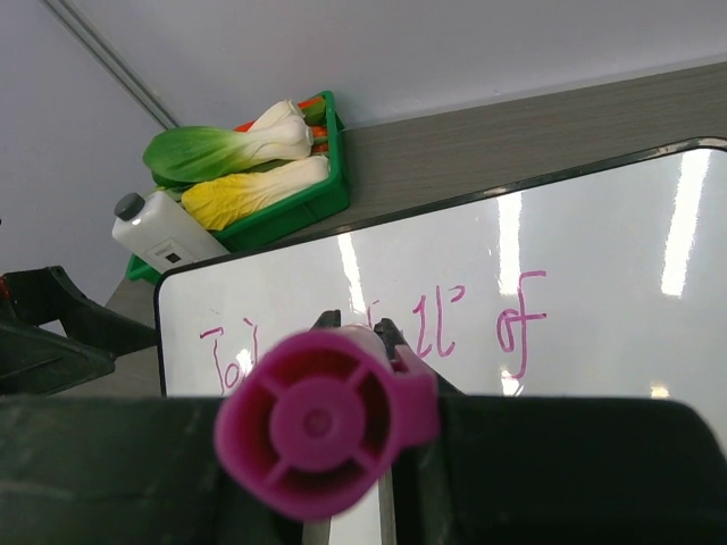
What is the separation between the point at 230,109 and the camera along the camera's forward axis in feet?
2.761

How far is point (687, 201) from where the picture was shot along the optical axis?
8.26 inches

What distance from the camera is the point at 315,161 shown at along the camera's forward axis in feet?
1.926

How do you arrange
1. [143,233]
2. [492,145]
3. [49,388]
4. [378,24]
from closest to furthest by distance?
[49,388], [143,233], [492,145], [378,24]

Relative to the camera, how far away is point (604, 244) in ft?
0.739

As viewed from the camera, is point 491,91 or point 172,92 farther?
point 172,92

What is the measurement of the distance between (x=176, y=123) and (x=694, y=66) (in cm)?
88.0

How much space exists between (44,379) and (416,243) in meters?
0.282

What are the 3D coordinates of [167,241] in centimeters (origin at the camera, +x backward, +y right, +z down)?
(-53.8, -24.0, -3.7)

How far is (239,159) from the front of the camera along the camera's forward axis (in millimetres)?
603

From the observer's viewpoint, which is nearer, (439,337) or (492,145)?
(439,337)

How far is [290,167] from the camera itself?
1.956ft

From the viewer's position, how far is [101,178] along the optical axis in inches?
31.89

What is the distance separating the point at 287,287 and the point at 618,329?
208 mm

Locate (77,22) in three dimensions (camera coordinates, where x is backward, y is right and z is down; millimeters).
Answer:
(-757, -494, -430)

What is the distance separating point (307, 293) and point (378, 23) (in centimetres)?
45.9

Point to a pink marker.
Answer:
(324, 432)

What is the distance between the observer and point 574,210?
0.232 m
